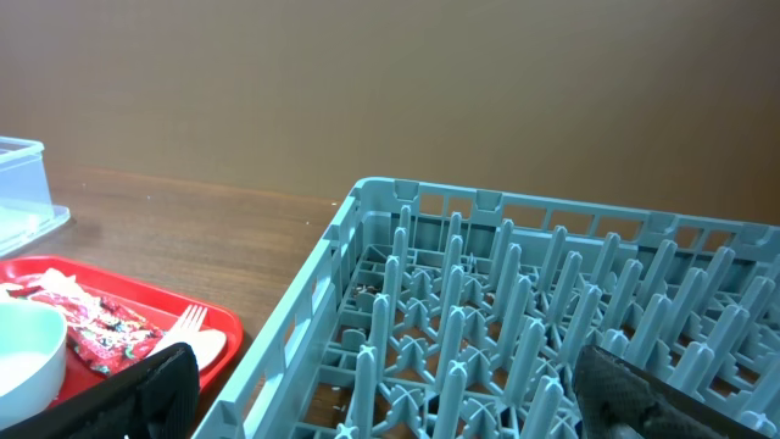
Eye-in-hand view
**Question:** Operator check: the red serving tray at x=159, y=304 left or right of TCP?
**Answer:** left

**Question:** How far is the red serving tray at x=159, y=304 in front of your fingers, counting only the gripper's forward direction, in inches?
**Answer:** 9.3 in

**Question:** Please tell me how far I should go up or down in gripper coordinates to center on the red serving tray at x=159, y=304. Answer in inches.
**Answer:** 6.3 in down

